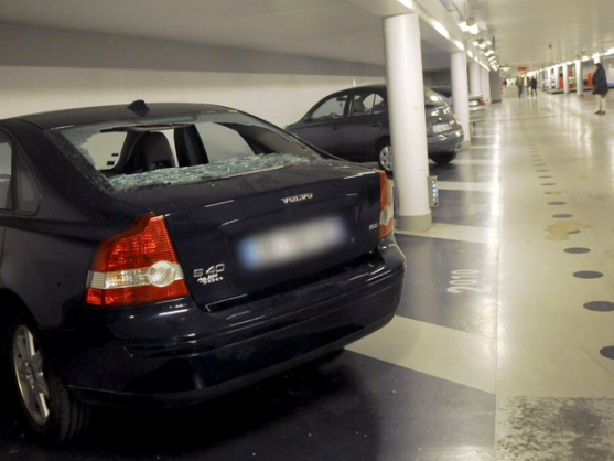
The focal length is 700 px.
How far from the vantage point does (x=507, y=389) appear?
3.57 meters

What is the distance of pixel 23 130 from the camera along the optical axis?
3.55 m

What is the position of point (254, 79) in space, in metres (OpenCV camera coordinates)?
(-1.12, -3.19, 14.83)

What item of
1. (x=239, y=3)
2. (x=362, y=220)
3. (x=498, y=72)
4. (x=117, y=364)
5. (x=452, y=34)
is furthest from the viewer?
(x=498, y=72)

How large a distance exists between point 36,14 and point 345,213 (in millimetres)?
6038

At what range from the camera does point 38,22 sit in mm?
8455

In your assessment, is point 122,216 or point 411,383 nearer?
point 122,216

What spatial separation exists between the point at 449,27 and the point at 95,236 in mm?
12014

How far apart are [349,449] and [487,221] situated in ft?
17.3

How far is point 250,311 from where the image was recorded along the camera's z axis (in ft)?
9.63

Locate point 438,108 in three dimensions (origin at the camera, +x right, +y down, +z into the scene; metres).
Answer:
(2.31, -2.14, 12.29)

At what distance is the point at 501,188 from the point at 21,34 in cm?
678

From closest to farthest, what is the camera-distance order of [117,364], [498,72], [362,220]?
[117,364], [362,220], [498,72]

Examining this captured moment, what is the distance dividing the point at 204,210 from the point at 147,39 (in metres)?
8.85

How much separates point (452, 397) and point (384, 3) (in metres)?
4.79

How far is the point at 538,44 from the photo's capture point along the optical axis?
32686 millimetres

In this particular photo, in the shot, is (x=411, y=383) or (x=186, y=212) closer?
(x=186, y=212)

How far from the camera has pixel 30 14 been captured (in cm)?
787

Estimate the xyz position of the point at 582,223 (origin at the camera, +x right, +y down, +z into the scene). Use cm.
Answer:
(290, -8, 735)

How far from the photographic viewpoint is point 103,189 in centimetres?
307

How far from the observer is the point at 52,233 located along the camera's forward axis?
3.05 metres

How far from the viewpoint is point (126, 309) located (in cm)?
277

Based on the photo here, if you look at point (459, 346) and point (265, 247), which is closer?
point (265, 247)
